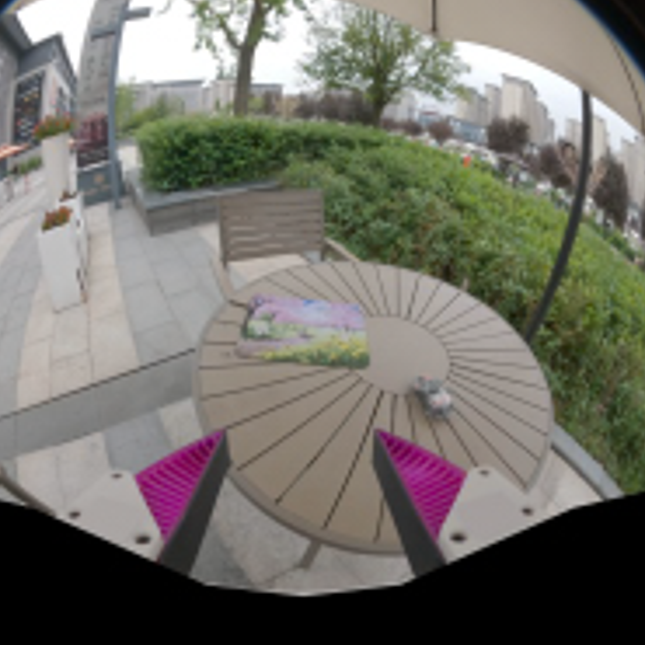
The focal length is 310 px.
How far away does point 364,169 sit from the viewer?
3.047 metres

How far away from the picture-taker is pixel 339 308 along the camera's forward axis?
2.495 ft

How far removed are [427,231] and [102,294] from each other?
2662 millimetres

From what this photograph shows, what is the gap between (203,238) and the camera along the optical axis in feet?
9.653

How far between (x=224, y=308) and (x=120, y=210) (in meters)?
4.337

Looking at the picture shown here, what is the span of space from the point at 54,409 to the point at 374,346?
1.688 metres

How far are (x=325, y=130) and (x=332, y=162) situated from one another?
2.717 ft

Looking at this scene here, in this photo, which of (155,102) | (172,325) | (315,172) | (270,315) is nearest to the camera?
(270,315)

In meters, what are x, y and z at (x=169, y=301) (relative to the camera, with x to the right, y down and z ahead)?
(-1.110, -0.152, 2.020)

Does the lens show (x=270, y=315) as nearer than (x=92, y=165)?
Yes

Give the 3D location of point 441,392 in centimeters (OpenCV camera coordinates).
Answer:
(22.5, 13.1, 53.6)

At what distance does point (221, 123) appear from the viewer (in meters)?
2.927

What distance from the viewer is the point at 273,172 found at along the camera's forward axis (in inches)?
145.77

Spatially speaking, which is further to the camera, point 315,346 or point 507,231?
point 507,231

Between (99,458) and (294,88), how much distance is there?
6172mm

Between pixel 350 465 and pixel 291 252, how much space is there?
1.115 metres

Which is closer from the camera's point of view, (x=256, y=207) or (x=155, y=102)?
(x=256, y=207)

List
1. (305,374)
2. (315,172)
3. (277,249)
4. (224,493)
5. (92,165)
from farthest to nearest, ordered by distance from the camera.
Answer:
(92,165) > (315,172) > (277,249) > (224,493) > (305,374)

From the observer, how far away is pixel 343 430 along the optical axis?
48.4 cm

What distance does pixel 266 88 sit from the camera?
4308mm

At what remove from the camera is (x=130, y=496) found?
0.076 meters

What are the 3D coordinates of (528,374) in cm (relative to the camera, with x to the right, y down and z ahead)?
(52.0, 13.1, 62.9)

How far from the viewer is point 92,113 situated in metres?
2.876
